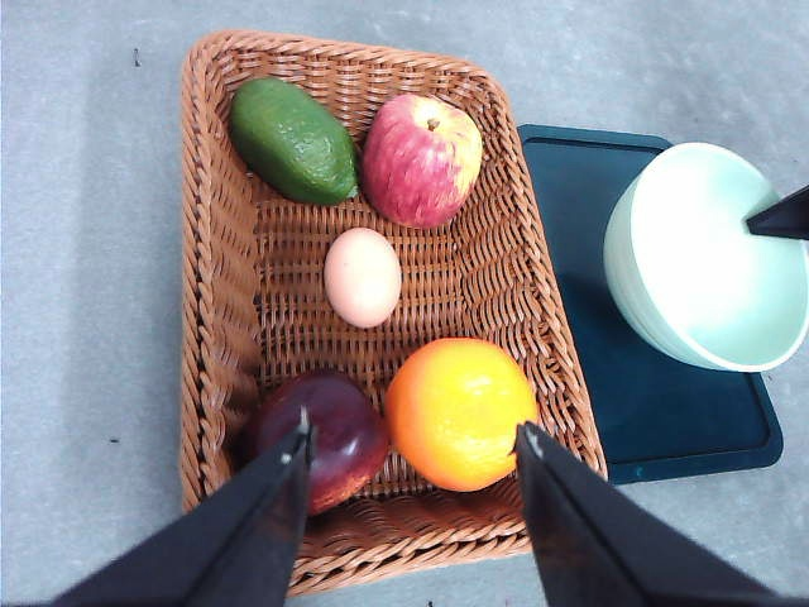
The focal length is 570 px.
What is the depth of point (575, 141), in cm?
46.3
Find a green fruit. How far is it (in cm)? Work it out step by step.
Pixel: (287, 138)
Opposite edges: (264, 178), (325, 109)
Size in the image = √((325 - 264)² + (178 - 109)²) = 92 px
Real size ≈ 5.4 cm
Depth = focal length × real size / size in the image = 570 × 5.4 / 92 = 33.5 cm
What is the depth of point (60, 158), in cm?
34.1
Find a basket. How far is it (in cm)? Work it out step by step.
Pixel: (259, 321)
Opposite edges: (183, 272), (543, 241)
Size in the image = √((543 - 183)² + (272 - 241)²) = 361 px
Real size ≈ 19.8 cm
Depth = focal length × real size / size in the image = 570 × 19.8 / 361 = 31.3 cm
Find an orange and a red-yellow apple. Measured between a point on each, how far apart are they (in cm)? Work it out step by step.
Orange: at (459, 397), depth ≈ 27.7 cm
Red-yellow apple: at (422, 152), depth ≈ 31.8 cm
Gap in the image plane ≈ 13.0 cm
Depth gap = 31.8 - 27.7 = 4.1 cm
Total distance = √(gap in the image plane² + depth gap²) = √(13.0² + 4.1²) = 13.6 cm
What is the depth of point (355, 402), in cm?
26.3
